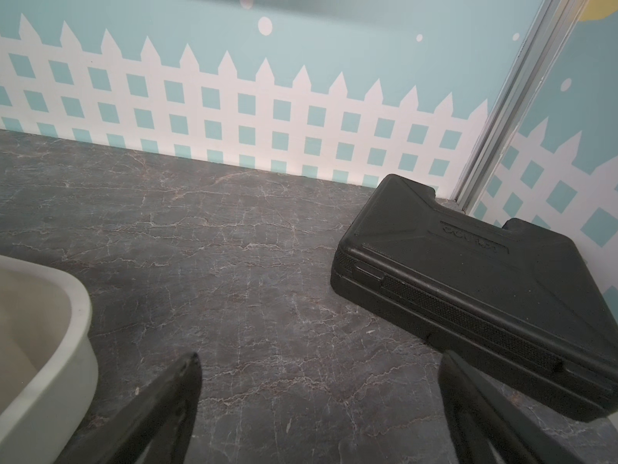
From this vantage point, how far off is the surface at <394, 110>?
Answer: about 43cm
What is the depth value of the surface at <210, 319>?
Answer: about 23cm
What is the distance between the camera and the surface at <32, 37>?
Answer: about 41cm
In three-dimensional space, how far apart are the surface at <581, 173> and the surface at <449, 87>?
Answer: about 21cm
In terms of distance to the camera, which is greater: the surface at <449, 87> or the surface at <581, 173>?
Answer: the surface at <449, 87>
